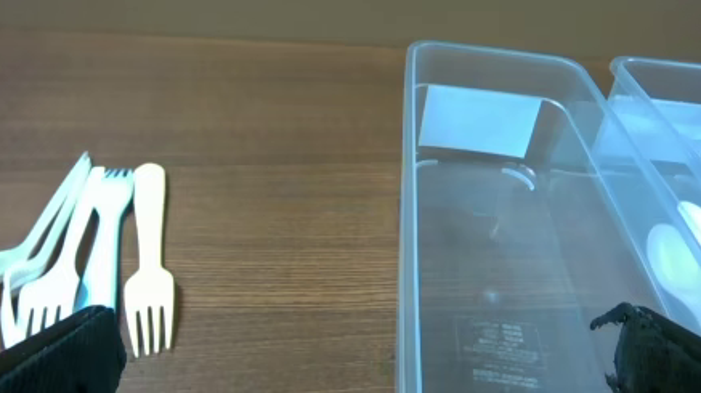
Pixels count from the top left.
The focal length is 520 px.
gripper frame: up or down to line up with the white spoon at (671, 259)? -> down
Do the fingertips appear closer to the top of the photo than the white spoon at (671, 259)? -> no
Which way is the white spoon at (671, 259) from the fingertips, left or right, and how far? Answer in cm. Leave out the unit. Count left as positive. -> -18
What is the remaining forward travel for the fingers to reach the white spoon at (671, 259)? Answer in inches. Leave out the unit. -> 7
